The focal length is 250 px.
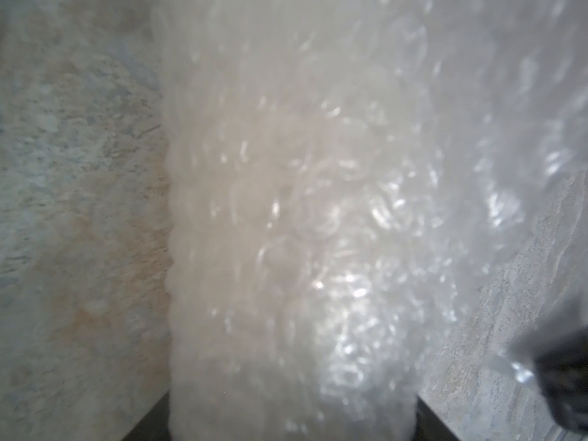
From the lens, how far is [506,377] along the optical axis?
0.606 feet

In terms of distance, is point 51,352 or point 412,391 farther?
point 412,391

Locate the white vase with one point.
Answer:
(290,248)

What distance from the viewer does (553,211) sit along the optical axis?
0.595 feet

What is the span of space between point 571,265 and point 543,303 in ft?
0.165

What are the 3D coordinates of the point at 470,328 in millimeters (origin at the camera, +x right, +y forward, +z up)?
(116, 161, -66)

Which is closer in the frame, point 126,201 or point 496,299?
point 126,201

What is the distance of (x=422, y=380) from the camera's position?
0.143m

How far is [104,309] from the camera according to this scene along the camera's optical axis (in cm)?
7.7

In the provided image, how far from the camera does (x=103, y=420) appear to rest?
78 mm

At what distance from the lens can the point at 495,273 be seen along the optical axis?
15.9 cm

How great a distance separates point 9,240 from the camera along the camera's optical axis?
2.64 inches

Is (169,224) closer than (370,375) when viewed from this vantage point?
No

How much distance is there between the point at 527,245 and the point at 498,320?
0.174ft

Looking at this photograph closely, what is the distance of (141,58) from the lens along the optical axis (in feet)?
0.249

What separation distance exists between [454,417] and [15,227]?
0.236 meters

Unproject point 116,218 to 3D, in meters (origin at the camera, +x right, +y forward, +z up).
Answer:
(-0.055, 0.076, 0.000)
